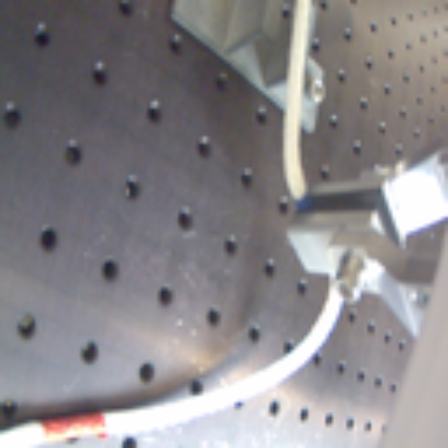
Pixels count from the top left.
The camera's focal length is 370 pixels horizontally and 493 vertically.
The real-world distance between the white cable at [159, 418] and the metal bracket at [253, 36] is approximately 0.12 m.
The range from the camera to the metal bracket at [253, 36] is 0.14 m.
